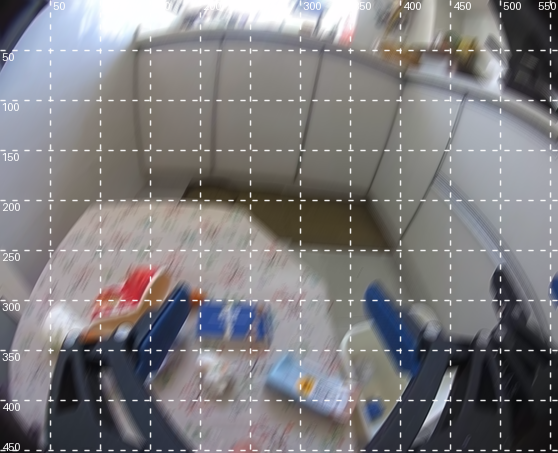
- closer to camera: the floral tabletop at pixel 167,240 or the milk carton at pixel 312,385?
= milk carton
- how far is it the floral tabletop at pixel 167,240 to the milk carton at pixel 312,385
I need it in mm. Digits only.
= 352
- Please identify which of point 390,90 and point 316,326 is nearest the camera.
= point 316,326
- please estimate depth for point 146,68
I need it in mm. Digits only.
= 599
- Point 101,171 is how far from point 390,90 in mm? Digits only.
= 1248
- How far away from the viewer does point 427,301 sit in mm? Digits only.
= 598
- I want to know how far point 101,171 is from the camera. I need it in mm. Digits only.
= 594
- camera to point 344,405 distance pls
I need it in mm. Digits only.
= 187
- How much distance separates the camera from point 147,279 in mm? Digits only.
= 238
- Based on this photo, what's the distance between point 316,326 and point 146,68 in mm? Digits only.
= 1091
